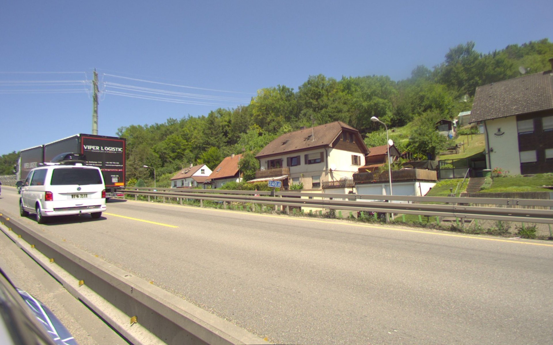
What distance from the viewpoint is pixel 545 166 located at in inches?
990

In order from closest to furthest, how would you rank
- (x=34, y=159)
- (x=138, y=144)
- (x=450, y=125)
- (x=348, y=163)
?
(x=138, y=144), (x=34, y=159), (x=348, y=163), (x=450, y=125)

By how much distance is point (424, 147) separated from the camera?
38.1m

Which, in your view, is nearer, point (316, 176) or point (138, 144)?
point (138, 144)

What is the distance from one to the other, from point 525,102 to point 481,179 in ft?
26.4

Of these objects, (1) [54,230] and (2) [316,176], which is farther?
(2) [316,176]

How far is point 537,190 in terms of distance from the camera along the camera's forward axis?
65.0 feet

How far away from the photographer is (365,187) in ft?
95.6

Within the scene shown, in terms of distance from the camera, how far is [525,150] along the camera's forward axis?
26120mm

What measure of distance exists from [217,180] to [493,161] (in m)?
40.9

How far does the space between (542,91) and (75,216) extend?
121 feet

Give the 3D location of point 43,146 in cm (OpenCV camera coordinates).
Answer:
(-1709, -180, 2150)

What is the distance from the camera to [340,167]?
116 feet

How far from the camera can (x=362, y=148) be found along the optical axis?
3963cm

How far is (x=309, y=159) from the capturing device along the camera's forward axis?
3560cm

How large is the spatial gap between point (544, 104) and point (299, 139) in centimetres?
2484

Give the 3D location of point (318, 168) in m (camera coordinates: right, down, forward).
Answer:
(5.53, -0.41, 34.57)

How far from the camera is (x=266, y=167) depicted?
41.0m

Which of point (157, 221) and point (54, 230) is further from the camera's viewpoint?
point (157, 221)

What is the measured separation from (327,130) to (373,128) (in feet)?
129

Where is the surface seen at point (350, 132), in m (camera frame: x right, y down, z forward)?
(9.94, -4.91, 36.72)

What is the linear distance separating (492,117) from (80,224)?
109ft

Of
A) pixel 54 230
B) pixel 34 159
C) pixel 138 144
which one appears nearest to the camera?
pixel 54 230
